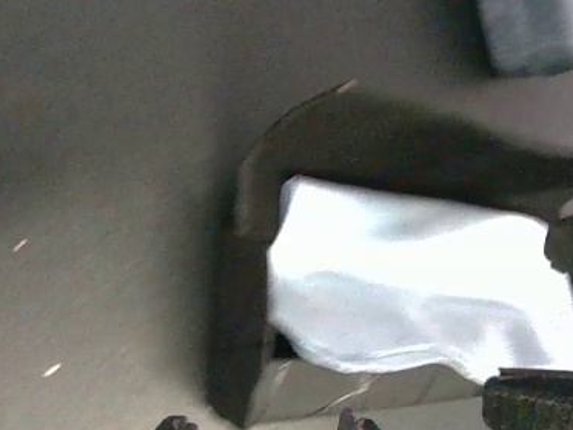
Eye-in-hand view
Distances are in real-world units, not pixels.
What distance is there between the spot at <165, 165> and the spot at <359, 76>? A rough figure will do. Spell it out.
Eight centimetres

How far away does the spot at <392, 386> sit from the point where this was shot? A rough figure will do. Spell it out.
Seventeen centimetres

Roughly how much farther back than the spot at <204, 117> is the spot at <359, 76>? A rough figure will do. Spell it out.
Three centimetres

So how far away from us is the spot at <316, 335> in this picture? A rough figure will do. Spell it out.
Sixteen centimetres

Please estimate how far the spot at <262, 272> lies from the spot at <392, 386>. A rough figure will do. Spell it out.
Five centimetres

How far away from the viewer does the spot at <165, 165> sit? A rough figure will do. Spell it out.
Seventeen centimetres

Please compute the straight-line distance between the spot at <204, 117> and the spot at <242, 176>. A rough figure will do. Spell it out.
Two centimetres

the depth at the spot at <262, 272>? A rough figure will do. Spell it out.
Sixteen centimetres

